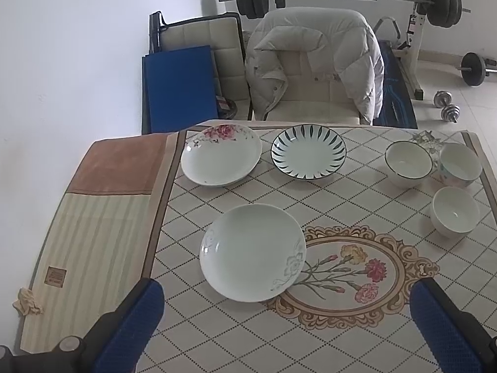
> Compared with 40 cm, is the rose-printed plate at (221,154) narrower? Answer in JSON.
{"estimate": true}
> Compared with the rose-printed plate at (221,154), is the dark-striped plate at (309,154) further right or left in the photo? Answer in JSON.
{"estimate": "right"}
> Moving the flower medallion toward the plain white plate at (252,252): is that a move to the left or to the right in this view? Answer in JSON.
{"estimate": "left"}
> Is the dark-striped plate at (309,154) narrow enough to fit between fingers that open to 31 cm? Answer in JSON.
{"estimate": true}
